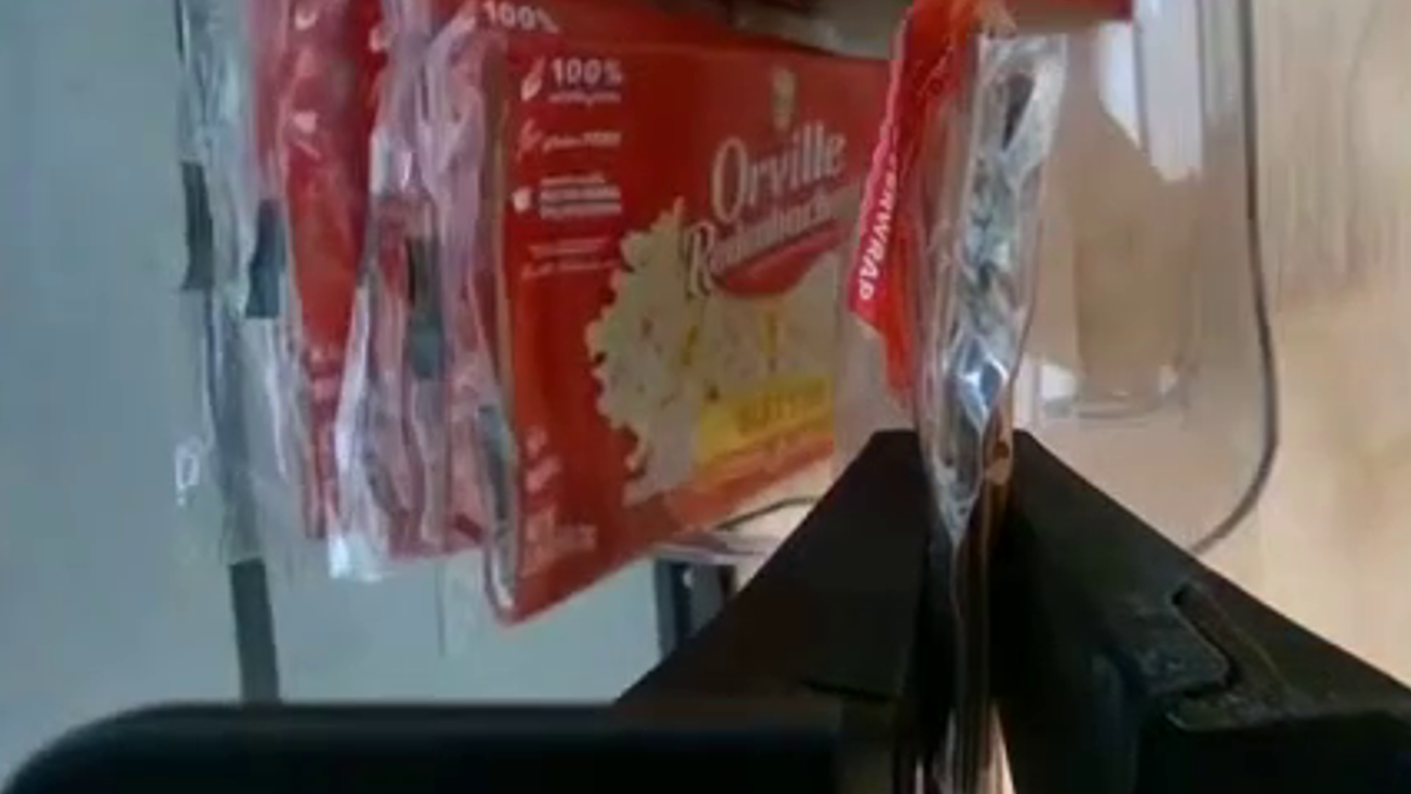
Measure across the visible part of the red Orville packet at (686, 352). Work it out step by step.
Real span ≈ 9.7 cm
Edges: (685, 531), (689, 49)
Span in the image = √((689 - 685)² + (531 - 49)²) = 482 px
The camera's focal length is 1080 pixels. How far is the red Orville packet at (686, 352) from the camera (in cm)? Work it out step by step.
Distance = focal length · real span / span in the image = 1080 · 9.7 / 482 = 21.7 cm
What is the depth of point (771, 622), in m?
0.066
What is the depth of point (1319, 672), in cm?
5.9
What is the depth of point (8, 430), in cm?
165.7
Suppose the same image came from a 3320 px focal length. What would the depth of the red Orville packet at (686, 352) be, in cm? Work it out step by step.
Distance = focal length · real span / span in the image = 3320 · 9.7 / 482 = 66.8 cm
